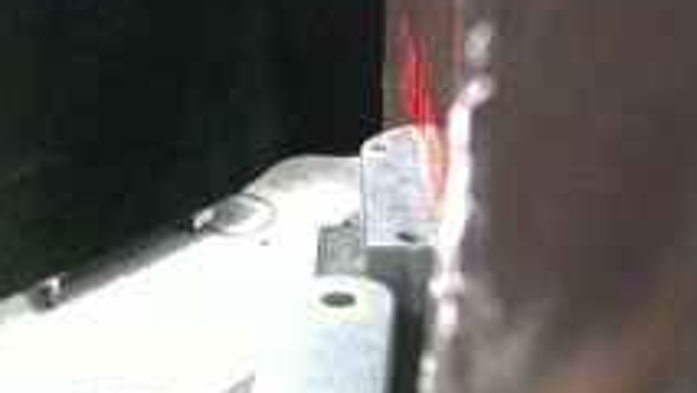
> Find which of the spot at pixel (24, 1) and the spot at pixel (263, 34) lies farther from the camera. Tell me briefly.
The farther one is the spot at pixel (263, 34).
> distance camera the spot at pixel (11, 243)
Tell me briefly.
Depth: 1.40 m.
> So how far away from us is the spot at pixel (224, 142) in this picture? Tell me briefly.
1.65 m or so.
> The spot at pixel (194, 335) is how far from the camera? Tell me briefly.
About 1.47 m from the camera.
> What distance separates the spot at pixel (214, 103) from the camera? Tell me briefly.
It's 1.58 m away.
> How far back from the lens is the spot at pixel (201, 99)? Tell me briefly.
Close to 1.55 m.
